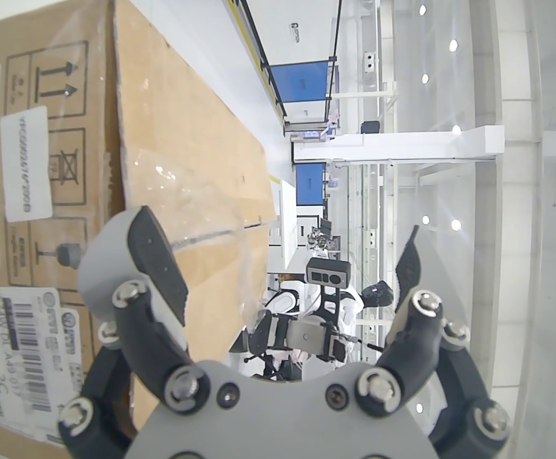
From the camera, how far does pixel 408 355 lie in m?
0.07

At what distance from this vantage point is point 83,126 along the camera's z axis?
10.4 cm

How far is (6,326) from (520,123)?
5.49 m

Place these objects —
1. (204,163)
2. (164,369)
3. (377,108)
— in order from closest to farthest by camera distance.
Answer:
(164,369) → (204,163) → (377,108)

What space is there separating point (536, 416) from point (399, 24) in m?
7.27

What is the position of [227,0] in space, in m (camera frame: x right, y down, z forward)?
(-0.499, -2.219, 2.302)

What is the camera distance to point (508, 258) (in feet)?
12.71

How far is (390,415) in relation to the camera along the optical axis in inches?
2.23

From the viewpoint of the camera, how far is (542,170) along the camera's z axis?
3590 millimetres

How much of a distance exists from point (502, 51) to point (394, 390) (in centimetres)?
556.4

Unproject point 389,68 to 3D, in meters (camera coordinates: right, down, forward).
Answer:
(2.370, -3.434, 5.170)

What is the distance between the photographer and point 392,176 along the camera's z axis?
20.199 feet

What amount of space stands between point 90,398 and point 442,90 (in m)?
6.14

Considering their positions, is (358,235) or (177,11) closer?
(177,11)

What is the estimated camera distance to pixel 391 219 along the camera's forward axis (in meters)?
6.22

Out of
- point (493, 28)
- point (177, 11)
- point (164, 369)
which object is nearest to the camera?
point (164, 369)

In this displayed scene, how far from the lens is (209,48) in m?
2.00

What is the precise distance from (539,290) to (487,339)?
1208 mm

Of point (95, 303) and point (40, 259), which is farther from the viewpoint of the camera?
point (40, 259)

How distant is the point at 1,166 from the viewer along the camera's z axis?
4.43 inches

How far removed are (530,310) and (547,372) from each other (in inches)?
35.84

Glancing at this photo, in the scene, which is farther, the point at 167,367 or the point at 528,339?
the point at 528,339

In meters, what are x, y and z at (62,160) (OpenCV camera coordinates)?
(-0.093, -0.030, 0.106)
